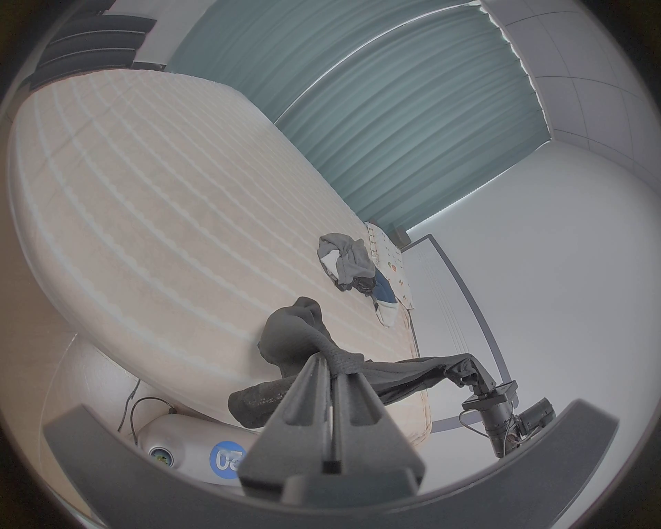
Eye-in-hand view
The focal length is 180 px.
> Where along the depth axis is the spot at (381, 301), counting from the camera in cm? Answer in JSON.
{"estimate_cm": 79}
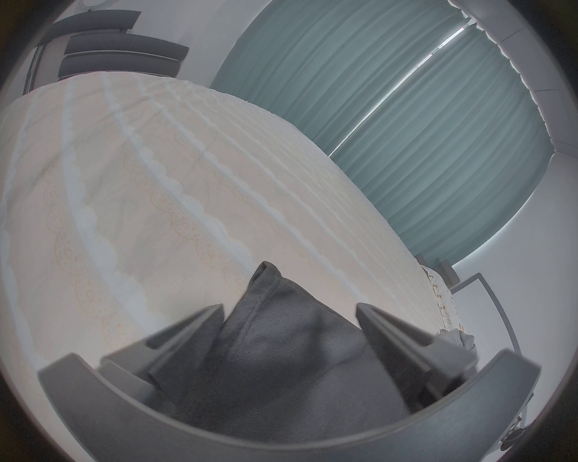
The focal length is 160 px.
> Where along the depth axis is the spot at (307, 110), counting from the camera in cm? Answer in JSON.
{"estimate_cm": 115}
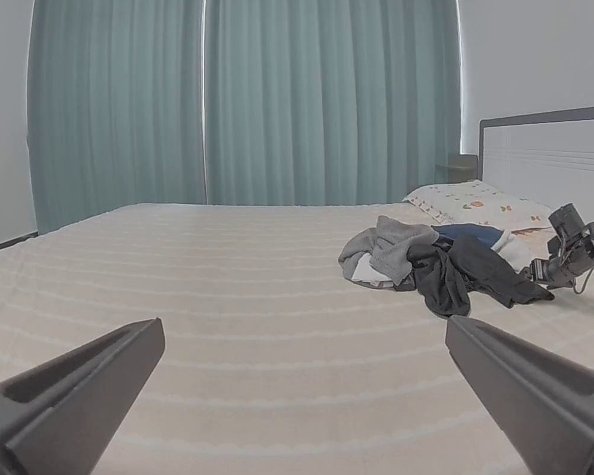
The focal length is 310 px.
> Where along the depth axis is the spot at (27, 171), counting from the camera in cm? Answer in JSON.
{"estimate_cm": 205}
